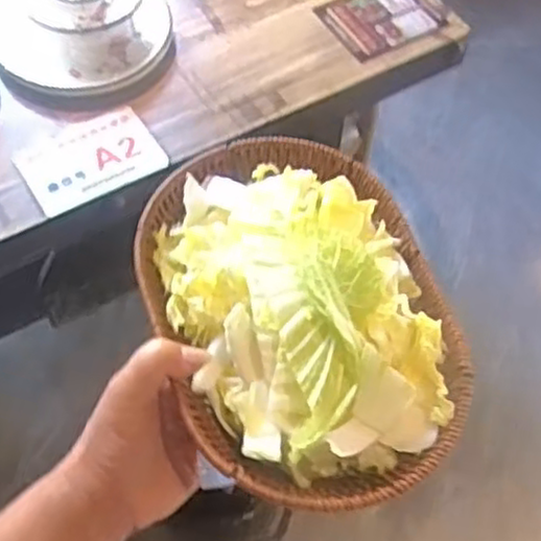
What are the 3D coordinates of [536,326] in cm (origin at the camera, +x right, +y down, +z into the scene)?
(55.9, 11.8, 156.6)

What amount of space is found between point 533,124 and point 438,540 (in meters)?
1.06

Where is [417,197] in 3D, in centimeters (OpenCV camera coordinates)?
(32.6, -16.0, 168.4)

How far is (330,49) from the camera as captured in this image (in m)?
0.80

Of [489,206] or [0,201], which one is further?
[489,206]

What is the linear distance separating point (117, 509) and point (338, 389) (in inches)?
5.29

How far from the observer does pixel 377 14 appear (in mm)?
818

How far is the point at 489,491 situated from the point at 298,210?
0.99m

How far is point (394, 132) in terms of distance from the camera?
1.78 metres

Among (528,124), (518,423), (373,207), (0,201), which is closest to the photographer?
(373,207)

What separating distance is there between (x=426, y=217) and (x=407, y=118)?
0.935 feet

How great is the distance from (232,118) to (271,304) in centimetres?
37.9

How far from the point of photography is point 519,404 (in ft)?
4.39

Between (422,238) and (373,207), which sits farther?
(422,238)

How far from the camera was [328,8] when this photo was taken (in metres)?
0.82

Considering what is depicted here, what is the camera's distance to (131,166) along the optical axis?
70.2 cm

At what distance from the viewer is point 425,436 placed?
407mm

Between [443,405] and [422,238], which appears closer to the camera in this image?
[443,405]

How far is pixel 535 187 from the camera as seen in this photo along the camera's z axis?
1.72m

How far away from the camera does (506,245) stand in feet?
5.41

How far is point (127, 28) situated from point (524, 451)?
3.225ft

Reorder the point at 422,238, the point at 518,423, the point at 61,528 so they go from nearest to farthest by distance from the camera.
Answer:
the point at 61,528, the point at 518,423, the point at 422,238

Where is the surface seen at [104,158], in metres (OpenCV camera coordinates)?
(-0.151, -0.102, 0.707)
